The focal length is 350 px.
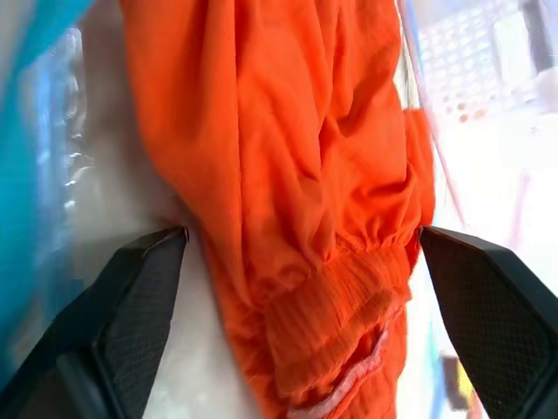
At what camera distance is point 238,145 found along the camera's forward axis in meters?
0.083

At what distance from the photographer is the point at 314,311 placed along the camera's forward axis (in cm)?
9.8

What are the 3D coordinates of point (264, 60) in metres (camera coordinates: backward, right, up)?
(-0.087, -0.003, 0.037)

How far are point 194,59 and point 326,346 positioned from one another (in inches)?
3.21

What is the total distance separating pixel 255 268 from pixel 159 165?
0.038 m

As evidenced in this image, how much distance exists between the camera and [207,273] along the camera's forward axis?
10.4 centimetres

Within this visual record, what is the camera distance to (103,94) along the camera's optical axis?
0.277ft

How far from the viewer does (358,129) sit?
0.129m

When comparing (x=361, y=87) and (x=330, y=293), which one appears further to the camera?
(x=361, y=87)

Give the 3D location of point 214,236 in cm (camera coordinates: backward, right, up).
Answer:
(-8.8, -1.6, -0.7)

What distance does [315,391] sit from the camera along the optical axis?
10.1cm

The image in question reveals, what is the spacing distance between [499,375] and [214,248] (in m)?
0.071

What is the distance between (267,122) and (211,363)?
0.246ft

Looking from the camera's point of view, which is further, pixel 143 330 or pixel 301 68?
pixel 301 68

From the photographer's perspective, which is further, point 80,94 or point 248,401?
point 248,401

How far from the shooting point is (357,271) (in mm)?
114

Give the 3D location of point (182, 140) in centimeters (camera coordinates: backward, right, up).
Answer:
(-7.6, -2.0, 1.5)

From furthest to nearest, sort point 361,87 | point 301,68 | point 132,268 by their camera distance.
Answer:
point 361,87
point 301,68
point 132,268

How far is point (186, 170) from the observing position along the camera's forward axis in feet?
0.257

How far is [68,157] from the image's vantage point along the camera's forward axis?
0.259ft

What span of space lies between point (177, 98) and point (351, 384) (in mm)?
96

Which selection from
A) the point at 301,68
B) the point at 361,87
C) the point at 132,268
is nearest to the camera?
the point at 132,268
